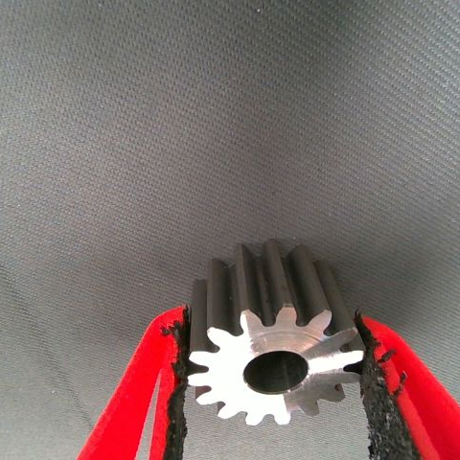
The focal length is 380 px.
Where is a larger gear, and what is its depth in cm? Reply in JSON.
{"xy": [276, 344], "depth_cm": 7.9}
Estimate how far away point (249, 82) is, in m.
0.077
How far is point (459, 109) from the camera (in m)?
0.083
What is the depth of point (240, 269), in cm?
8.9
